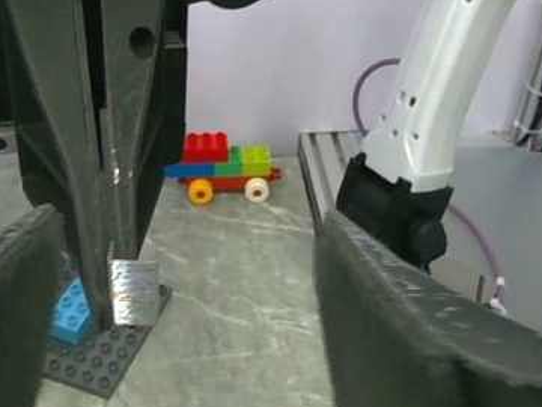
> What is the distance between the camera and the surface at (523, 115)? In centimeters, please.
roughly 85.0 cm
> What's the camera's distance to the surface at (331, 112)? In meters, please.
roughly 0.853 m
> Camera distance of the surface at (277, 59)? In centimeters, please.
roughly 79.6 cm
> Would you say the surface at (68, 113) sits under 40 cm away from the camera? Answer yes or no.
yes
